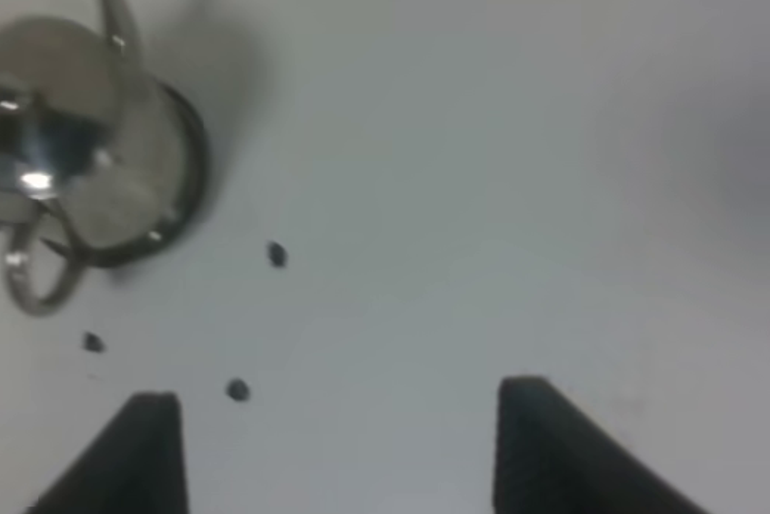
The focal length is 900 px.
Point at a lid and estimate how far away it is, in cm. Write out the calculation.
Pixel: (34, 102)
Opposite edges: (13, 191), (53, 18)
Apparent span = √((53 - 13)² + (191 - 18)²) = 178 px
Physical span ≈ 6.7 cm
Distance = focal length × physical span / apparent span = 900 × 6.7 / 178 = 33.9 cm
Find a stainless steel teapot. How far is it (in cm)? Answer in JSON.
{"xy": [83, 151], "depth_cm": 33.8}
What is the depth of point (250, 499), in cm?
38.1
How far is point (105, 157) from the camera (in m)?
0.343
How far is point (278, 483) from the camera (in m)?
0.381
